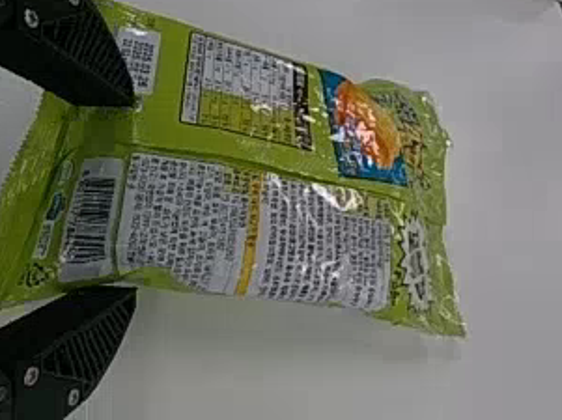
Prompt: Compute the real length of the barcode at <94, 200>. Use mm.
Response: roughly 34 millimetres

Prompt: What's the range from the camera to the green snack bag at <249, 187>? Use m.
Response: roughly 0.180 metres

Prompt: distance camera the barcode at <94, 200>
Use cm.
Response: roughly 16.2 centimetres

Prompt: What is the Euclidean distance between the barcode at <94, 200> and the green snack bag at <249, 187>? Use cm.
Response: roughly 6.4 centimetres

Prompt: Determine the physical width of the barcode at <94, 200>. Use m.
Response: roughly 0.015 metres

